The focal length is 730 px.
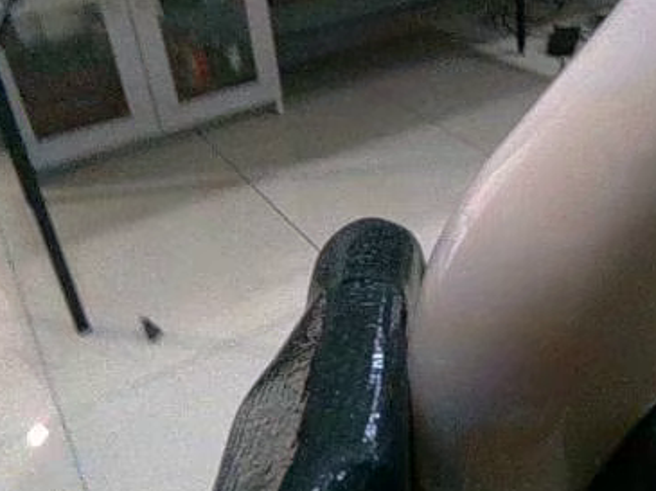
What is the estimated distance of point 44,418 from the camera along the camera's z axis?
118.1 centimetres

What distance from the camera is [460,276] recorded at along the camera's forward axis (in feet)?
0.195

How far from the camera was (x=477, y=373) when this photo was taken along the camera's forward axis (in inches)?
2.36

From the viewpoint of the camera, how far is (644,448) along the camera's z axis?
0.060 m

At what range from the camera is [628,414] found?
0.060 metres

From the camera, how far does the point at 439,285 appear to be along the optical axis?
0.062 meters

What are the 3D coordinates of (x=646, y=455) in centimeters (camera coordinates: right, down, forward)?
(2.7, 1.8, 5.9)

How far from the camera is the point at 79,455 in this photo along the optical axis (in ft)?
3.650

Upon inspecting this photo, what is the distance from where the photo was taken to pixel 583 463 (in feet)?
0.209

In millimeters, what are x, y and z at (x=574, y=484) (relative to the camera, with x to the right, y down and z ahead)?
(23, 22, 66)

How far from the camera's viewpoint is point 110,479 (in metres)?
1.070

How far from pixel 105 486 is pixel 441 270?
3.606 feet

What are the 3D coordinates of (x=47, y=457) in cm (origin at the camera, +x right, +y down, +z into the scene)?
(-39.8, 30.3, 111.8)

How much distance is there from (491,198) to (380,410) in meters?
0.019

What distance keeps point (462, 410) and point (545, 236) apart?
0.018 metres
